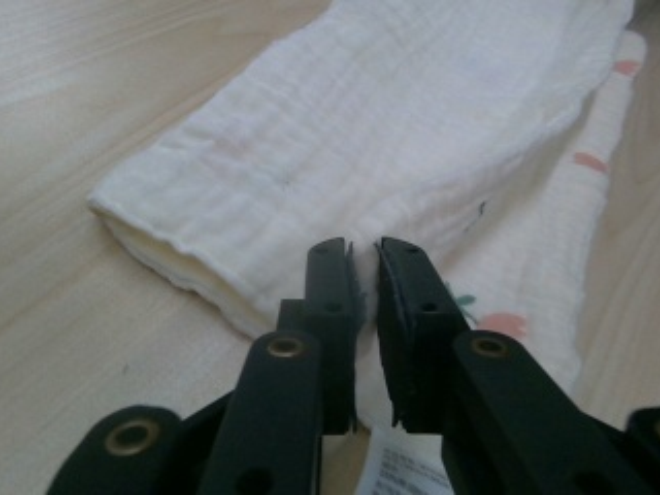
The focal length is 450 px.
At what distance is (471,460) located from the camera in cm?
6.5

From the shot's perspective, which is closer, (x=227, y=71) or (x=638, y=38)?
(x=227, y=71)

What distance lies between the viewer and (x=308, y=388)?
0.06 meters

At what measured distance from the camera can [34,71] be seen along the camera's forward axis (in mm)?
161

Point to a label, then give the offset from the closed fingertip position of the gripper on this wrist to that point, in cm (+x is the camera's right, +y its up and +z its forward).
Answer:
(409,465), offset (0.9, -3.9, -2.0)

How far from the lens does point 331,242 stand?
102 millimetres

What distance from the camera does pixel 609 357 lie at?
0.15 meters

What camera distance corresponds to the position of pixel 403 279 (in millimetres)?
86

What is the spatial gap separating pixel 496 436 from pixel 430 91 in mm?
166

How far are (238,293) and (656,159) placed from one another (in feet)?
0.69

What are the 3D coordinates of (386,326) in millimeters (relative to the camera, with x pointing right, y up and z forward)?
(11, -16, 89)

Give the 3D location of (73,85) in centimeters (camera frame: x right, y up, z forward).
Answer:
(-9.5, 6.0, 16.2)

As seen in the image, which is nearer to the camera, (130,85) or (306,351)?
(306,351)

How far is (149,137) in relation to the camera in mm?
156

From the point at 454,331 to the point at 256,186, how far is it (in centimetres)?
8.3

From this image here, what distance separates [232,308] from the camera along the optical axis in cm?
11.3

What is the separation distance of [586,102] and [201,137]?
18.5 centimetres

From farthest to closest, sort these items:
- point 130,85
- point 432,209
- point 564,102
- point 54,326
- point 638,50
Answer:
point 638,50 > point 564,102 > point 130,85 > point 432,209 > point 54,326
